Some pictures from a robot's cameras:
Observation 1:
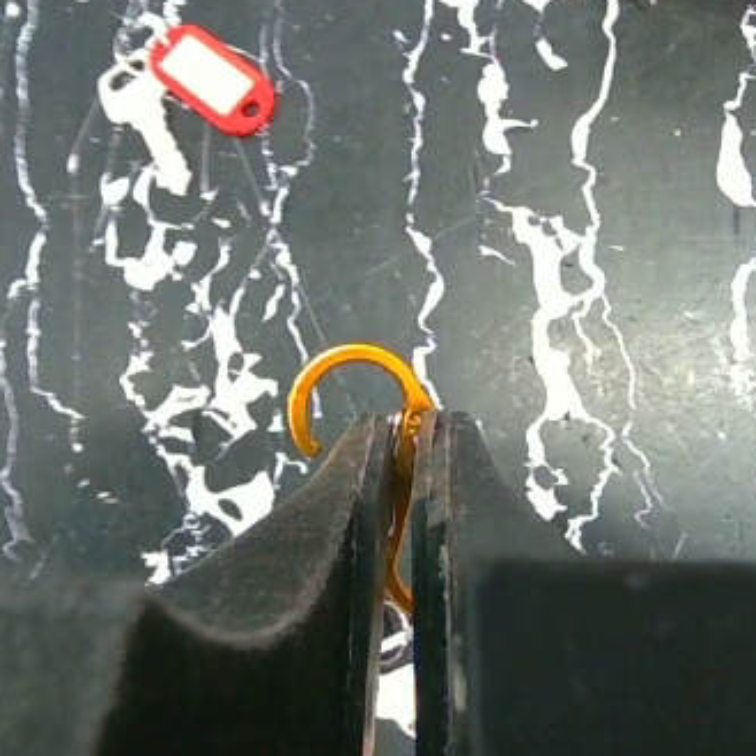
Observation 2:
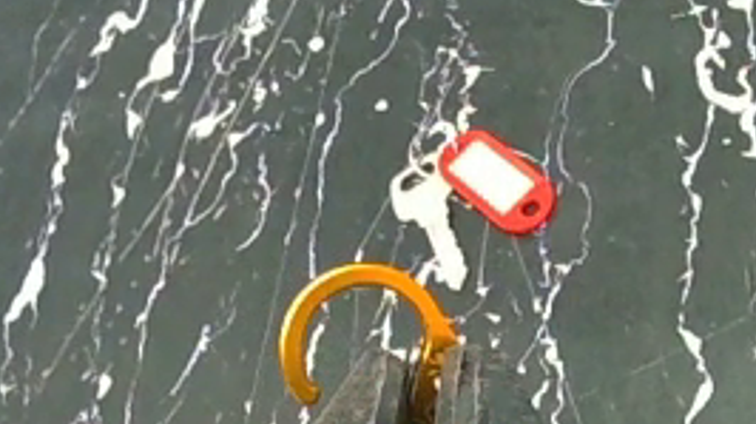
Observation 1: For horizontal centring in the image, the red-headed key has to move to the right.
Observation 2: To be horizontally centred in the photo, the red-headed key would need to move left.
